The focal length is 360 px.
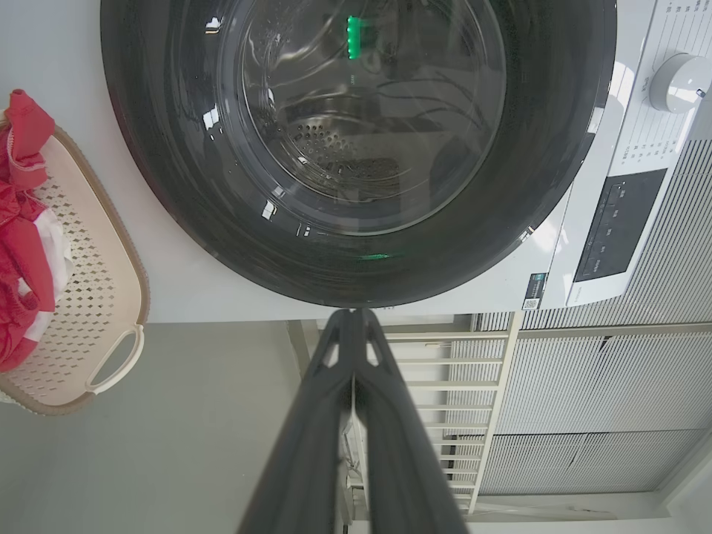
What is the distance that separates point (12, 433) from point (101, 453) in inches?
6.88

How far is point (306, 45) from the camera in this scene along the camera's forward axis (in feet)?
1.313

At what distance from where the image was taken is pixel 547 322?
177.5cm

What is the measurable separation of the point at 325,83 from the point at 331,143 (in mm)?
66

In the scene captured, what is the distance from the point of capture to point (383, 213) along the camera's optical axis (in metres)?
0.466

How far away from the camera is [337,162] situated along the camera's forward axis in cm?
45.6

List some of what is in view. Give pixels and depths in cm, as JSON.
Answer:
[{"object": "round knob", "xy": [681, 81], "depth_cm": 35.5}, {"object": "cream basket", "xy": [99, 259], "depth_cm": 49.2}]

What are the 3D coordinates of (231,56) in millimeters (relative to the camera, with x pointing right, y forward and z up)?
(-134, 394, 227)

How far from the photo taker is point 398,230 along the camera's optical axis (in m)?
0.456

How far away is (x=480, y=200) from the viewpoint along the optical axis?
41.8cm

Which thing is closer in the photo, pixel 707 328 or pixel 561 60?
pixel 561 60

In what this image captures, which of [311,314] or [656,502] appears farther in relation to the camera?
[656,502]

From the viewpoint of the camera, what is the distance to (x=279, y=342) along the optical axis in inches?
61.98

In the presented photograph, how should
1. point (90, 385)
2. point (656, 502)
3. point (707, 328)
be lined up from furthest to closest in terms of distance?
1. point (656, 502)
2. point (707, 328)
3. point (90, 385)

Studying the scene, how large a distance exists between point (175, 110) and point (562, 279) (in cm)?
52.8

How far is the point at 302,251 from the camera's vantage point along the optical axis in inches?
18.18

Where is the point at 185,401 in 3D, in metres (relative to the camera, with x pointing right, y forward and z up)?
(-0.405, 0.835, -0.322)

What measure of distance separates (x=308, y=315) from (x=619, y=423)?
2.519 metres
